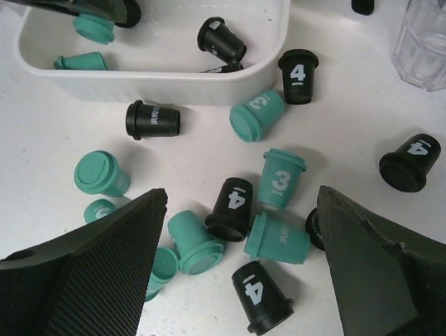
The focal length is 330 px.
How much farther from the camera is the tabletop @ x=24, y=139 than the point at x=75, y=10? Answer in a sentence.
The depth of the tabletop @ x=24, y=139 minus the depth of the point at x=75, y=10 comes out to 2.8 inches.
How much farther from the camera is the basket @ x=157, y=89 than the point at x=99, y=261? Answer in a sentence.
The depth of the basket @ x=157, y=89 minus the depth of the point at x=99, y=261 comes out to 7.7 inches.
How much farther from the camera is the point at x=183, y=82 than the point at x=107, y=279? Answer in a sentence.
The depth of the point at x=183, y=82 minus the depth of the point at x=107, y=279 comes out to 6.5 inches.
